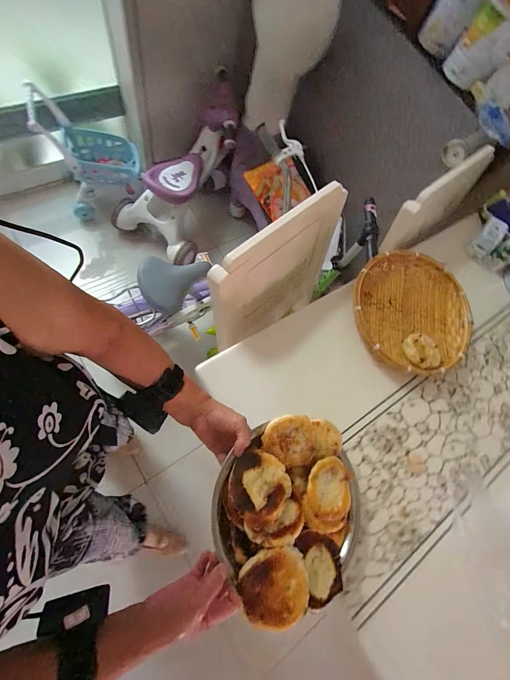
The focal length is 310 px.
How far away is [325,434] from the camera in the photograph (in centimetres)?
53.9

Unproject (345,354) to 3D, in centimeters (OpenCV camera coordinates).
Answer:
(19.1, 3.0, 64.5)

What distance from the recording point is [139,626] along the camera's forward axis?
37.0cm

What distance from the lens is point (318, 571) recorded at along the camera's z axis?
47.1 centimetres

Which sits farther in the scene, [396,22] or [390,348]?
[396,22]

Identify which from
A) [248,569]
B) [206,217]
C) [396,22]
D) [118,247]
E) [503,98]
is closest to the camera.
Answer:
[248,569]

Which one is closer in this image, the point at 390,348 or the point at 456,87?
the point at 390,348

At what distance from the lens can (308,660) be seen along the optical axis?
3.718 feet

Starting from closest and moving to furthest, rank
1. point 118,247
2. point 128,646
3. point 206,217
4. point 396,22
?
point 128,646, point 396,22, point 206,217, point 118,247

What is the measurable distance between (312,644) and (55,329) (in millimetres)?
1494

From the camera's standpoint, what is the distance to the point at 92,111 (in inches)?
54.71

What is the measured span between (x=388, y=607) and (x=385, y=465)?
0.898 feet

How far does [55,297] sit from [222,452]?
333 mm

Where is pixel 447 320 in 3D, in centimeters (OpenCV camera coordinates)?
(46.4, -4.8, 73.9)

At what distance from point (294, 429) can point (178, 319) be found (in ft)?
2.62

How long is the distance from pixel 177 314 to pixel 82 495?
0.80 m

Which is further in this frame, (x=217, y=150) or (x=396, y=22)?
(x=217, y=150)

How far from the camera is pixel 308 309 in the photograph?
2.228 ft

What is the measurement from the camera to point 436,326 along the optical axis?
736 millimetres

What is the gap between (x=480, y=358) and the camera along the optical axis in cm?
73.9

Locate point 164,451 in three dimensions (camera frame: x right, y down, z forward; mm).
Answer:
(-357, 440, 1212)

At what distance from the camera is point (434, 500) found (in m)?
0.60

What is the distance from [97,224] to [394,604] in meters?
1.64
